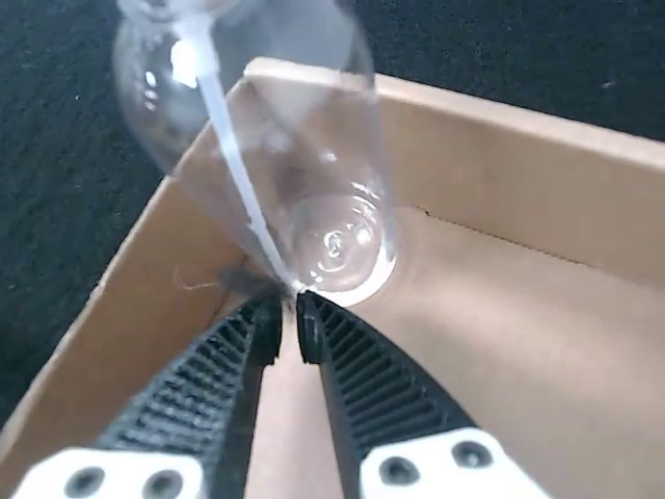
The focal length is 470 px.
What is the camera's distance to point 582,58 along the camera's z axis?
15.4 cm

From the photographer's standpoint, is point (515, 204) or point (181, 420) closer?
point (181, 420)

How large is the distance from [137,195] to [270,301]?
8.1 cm

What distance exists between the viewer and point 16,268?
178mm

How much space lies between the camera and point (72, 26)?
220 millimetres

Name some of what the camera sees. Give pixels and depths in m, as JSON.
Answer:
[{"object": "box", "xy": [540, 301], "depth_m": 0.131}]

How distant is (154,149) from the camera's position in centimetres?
18.1

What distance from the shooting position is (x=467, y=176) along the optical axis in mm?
118

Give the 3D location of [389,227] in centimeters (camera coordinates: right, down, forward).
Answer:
(2.0, -0.5, 14.8)

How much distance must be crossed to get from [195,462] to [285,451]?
0.063 metres

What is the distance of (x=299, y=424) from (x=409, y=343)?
0.039 meters

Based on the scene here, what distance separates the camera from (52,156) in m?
0.193

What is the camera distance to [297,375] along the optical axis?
140mm

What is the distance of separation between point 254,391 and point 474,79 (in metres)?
0.124

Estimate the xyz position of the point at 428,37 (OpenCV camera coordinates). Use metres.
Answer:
(0.037, -0.074, 0.171)

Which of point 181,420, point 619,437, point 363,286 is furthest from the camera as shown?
point 363,286

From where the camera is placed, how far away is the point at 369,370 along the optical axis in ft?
0.329

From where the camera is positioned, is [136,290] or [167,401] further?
[136,290]
